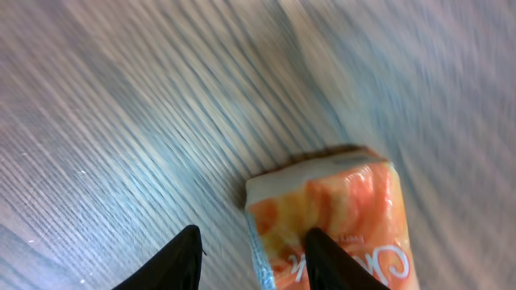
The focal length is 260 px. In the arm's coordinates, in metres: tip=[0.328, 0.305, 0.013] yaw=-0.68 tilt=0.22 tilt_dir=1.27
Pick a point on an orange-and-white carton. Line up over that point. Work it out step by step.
Orange-and-white carton: at (330, 217)
Where the gripper would land: (255, 239)
Offset right in the image ≈ 0.027 m
Offset up in the image ≈ 0.010 m
Image right, in the arm's axes = (cos(yaw), sin(yaw)) = (cos(-0.68), sin(-0.68)) = (0.778, -0.629)
Image up, in the arm's axes = (-sin(yaw), cos(yaw)) = (0.629, 0.778)
Move = offset right × image right + offset up × image up = 0.027 × (0.778, -0.629) + 0.010 × (0.629, 0.778) = (0.027, -0.009) m
Goal = tip + move = (0.328, 0.305) + (0.027, -0.009) = (0.355, 0.296) m
Distance to move = √(0.027² + (-0.009)²) = 0.028 m
Lined up already (within 0.02 m)? 0.028 ≥ 0.02, so no
